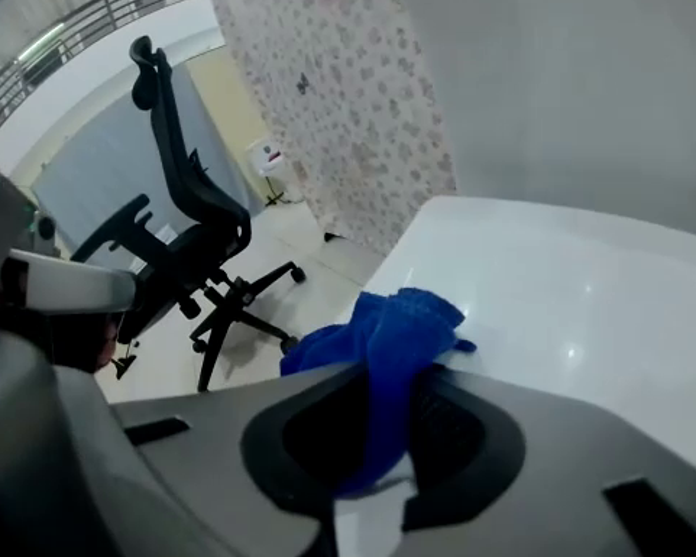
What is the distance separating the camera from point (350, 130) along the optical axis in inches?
22.28

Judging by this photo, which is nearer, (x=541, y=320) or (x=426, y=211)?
(x=541, y=320)

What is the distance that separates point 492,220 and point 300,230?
1.395 meters

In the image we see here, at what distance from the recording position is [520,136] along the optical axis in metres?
0.116

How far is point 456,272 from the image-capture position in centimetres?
13.5

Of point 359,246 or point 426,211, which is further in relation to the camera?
point 359,246

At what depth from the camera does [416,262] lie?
16.1cm

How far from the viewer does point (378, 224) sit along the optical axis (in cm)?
81.8

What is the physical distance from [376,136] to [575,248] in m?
0.561

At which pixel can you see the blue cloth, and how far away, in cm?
(382, 347), 9.0 cm

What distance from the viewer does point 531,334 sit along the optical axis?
89 mm

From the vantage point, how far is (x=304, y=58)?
0.467 meters

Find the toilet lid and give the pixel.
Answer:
(618,308)

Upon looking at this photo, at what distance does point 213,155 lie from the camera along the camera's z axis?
5.962 feet

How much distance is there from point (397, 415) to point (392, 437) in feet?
0.049

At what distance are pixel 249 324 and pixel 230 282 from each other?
16.8cm

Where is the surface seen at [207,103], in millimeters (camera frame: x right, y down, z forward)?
(-1415, -1580, 1563)

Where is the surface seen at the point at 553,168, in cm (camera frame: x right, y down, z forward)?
(15.9, -8.4, 11.1)

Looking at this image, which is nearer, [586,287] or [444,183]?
[586,287]
